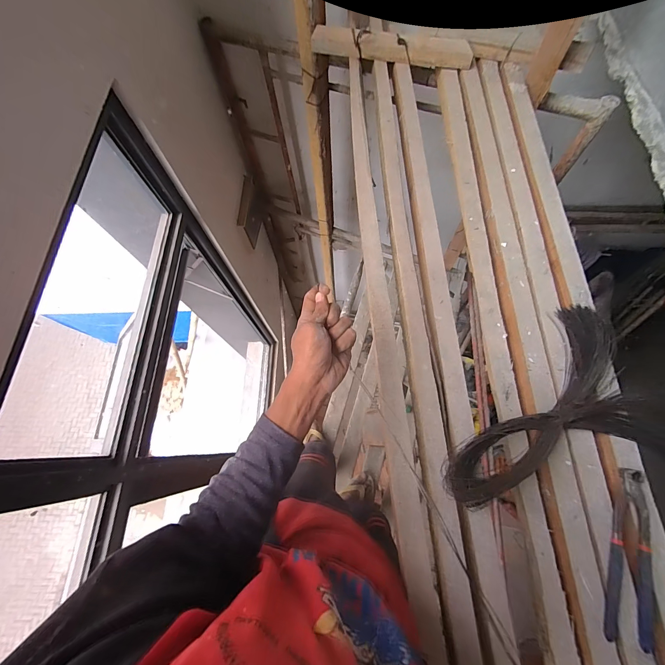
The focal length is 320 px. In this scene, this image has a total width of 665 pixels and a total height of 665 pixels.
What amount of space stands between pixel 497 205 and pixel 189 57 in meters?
1.020

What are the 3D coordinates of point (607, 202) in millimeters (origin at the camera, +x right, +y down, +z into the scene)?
(1629, -771, 1889)

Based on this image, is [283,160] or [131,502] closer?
[131,502]

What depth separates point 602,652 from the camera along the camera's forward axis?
1.427 ft

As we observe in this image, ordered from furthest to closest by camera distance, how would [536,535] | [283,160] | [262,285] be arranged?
[262,285]
[283,160]
[536,535]

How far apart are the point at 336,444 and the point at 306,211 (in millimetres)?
1334

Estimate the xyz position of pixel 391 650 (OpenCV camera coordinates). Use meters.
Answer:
(0.049, 0.266, 0.266)

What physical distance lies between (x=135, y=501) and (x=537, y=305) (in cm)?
106.2

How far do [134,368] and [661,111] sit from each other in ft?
4.576

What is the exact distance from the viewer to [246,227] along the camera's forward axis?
1551 mm

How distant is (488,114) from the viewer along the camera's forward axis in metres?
0.767

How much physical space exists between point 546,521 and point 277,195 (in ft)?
5.623

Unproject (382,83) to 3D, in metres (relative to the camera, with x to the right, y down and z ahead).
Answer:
(0.126, -0.634, 0.810)

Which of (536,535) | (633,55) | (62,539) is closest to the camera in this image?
(536,535)

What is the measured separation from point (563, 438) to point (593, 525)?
0.408ft

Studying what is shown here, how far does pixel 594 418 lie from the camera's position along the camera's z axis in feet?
1.666

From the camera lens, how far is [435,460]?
489 mm

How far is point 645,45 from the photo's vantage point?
74.1 cm

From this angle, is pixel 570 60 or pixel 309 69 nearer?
pixel 570 60

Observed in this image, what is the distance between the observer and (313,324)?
356 millimetres

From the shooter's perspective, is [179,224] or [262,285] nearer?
[179,224]

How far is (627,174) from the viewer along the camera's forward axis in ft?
5.860

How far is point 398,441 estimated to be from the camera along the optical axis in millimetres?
504
